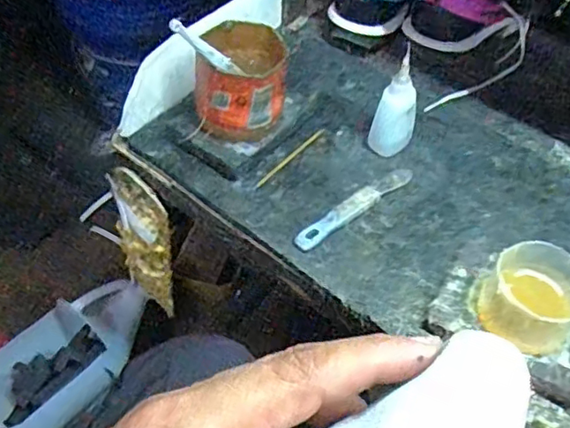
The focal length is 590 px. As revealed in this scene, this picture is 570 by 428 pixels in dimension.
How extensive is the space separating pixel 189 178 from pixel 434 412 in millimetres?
402

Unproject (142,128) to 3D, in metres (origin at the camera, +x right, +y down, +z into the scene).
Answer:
(-0.137, -0.082, 0.569)

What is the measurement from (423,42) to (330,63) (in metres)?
0.109

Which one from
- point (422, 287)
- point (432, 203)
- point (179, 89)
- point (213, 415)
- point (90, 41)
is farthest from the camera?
point (90, 41)

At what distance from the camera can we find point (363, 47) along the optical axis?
0.655 meters

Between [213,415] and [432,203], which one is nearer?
[213,415]

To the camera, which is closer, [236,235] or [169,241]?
[236,235]

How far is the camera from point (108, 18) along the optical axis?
113.0cm

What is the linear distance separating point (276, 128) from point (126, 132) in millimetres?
144

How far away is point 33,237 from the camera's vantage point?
1.159 meters

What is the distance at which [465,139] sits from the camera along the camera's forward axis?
572mm

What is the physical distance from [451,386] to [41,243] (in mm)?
1143

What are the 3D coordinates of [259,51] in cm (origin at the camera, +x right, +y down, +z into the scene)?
(-2.4, -15.3, 55.8)

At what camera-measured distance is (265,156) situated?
0.542 meters

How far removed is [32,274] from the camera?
1.189m

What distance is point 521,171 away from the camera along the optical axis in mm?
551

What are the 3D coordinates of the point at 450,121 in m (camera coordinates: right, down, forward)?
(0.164, -0.092, 0.590)

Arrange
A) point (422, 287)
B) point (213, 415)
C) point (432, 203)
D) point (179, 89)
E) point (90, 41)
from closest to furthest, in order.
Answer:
1. point (213, 415)
2. point (422, 287)
3. point (432, 203)
4. point (179, 89)
5. point (90, 41)

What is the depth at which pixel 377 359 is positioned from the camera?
6.94 inches

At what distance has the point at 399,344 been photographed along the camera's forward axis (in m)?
0.181

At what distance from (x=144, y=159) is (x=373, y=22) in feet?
0.955

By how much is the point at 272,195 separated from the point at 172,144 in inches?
4.34

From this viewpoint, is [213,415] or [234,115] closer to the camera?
[213,415]
